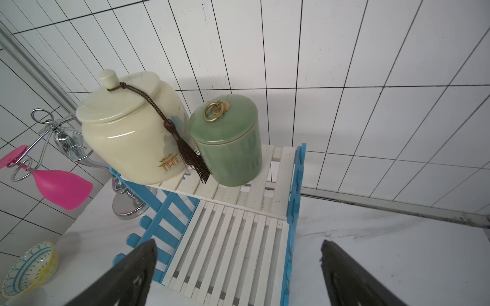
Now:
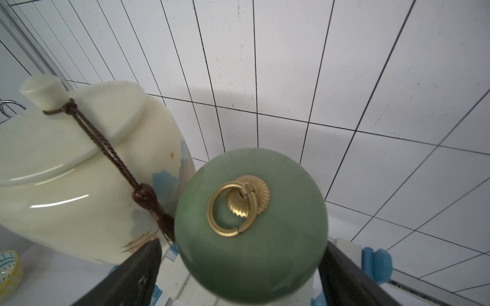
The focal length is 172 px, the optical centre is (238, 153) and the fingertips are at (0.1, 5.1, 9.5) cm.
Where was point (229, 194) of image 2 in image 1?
[212, 108]
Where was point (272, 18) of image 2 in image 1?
[228, 20]
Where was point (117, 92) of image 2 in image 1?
[144, 76]
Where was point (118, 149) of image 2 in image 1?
[154, 100]
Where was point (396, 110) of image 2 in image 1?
[314, 68]
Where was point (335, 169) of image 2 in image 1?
[292, 120]
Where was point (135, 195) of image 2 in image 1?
[165, 124]
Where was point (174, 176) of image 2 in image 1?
[181, 121]
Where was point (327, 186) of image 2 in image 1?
[290, 135]
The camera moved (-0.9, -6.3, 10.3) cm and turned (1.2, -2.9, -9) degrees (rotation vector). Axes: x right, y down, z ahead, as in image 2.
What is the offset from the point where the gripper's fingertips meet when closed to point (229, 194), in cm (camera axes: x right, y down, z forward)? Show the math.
Match in image 1: (212, 108)
Lens distortion: small, but non-square pixels can throw off triangulation
Estimated depth ≈ 8.2 cm
Right of the camera ≈ -0.4 cm
Down from the camera ≈ 1.8 cm
From the fingertips = (right, down, depth) − fingertips = (-0.4, 1.8, 8.2) − (0.1, 5.1, 9.5) = (-0.5, -3.3, -1.3) cm
Between the fingers? no
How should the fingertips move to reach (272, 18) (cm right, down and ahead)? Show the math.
Match in image 1: (228, 20)
Lens distortion: small, but non-square pixels can throw off triangulation
Estimated depth ≈ 19.1 cm
Right of the camera ≈ 3.7 cm
Down from the camera ≈ -14.0 cm
From the fingertips = (right, down, depth) − fingertips = (3.7, -14.0, 19.1) − (0.1, 5.1, 9.5) = (3.6, -19.1, 9.6) cm
Between the fingers? no
